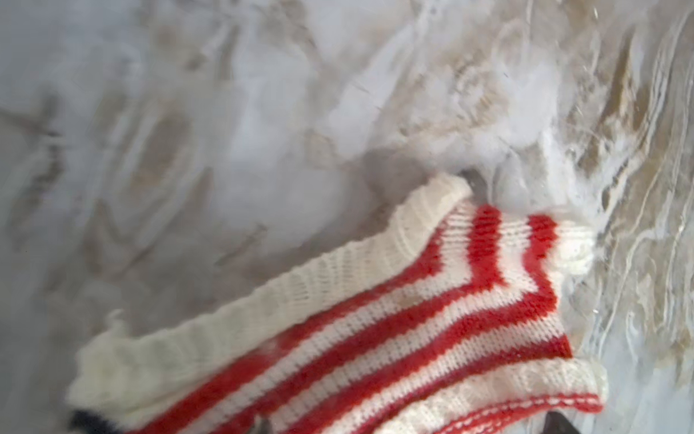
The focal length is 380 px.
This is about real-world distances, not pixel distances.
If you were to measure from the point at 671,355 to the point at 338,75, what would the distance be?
198 millimetres

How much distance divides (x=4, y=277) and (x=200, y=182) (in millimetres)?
56

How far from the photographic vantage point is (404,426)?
0.394 ft

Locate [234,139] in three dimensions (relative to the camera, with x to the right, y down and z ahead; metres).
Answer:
(-0.035, -0.023, 0.132)

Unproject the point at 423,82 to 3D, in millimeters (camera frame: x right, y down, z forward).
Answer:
(29, -46, 141)

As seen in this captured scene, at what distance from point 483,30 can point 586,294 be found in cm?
11.4

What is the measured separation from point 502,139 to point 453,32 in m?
0.043

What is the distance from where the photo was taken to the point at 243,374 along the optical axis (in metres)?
0.118

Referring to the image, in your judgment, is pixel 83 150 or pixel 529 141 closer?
pixel 83 150

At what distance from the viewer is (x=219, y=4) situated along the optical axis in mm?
130

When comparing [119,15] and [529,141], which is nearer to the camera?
[119,15]

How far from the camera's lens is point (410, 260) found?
0.116 m

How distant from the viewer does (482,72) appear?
14.5 cm

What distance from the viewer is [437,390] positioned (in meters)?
0.122

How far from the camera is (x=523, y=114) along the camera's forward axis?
148mm

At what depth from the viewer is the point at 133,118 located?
128 mm

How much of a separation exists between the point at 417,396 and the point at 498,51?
123 millimetres

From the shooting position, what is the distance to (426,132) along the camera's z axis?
0.466 feet

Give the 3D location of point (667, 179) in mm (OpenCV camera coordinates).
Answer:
(152, -17, 162)

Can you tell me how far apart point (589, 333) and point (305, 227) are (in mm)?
132
